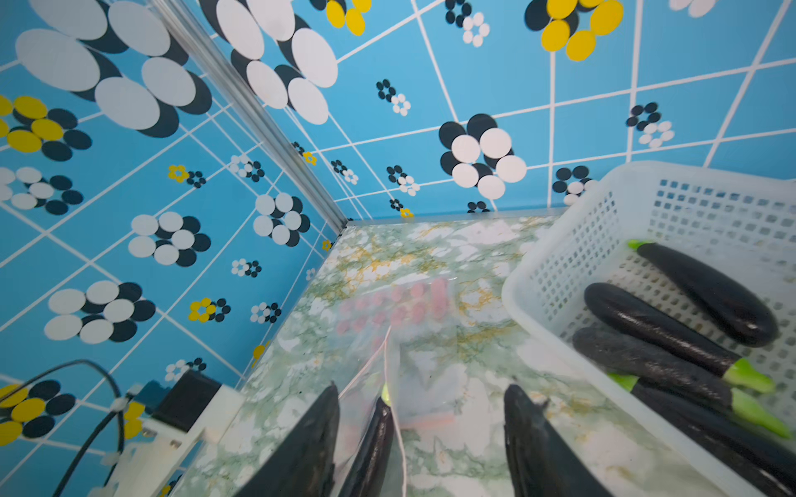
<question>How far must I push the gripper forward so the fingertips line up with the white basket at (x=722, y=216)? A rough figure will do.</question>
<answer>I'd say 23cm.</answer>
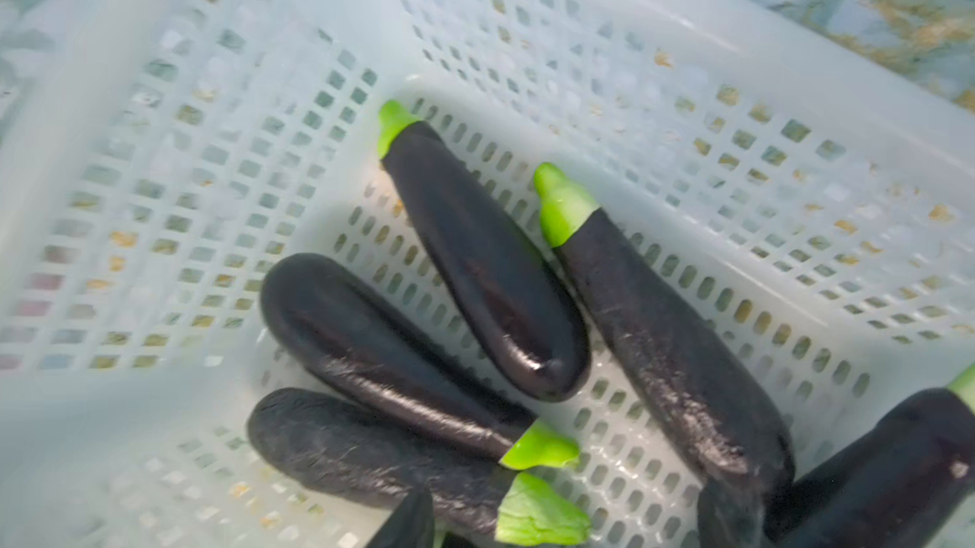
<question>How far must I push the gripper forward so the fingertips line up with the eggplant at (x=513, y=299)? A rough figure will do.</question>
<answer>I'd say 9cm.</answer>
